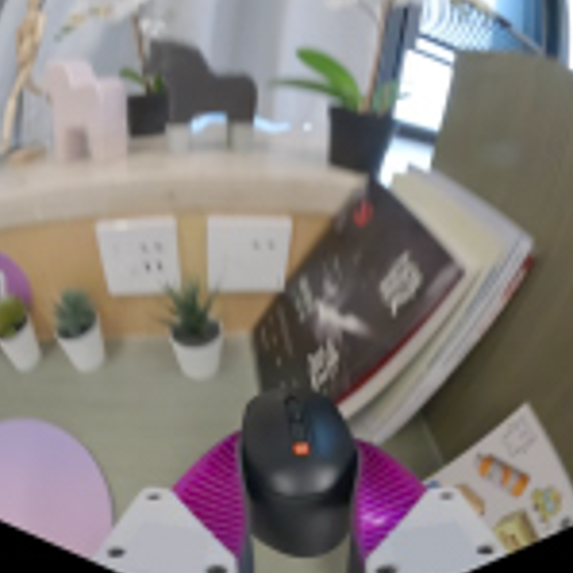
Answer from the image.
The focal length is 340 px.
Q: need distance the surface at (178, 255) to the surface at (121, 386)
(in millimeters) Just the number.
A: 166
Q: Can you estimate how far the surface at (17, 313) is from the surface at (286, 505)? (in millimeters) Just the number.
A: 388
Q: Measure how far the surface at (36, 132) and the surface at (232, 448) are from each other. (in millimeters) Just the number.
A: 721
Q: I need to know: is the surface at (36, 132) over 200 mm from the camera?
A: yep
Q: please estimate depth for the surface at (178, 255)
(in millimeters) Just the number.
A: 352
Q: the depth at the surface at (121, 386)? (in millimeters) Just the number.
A: 346
Q: The surface at (232, 448) — depth? (in millimeters) Just the number.
A: 130
Q: please estimate depth for the surface at (286, 505)
(in millimeters) Just the number.
A: 106
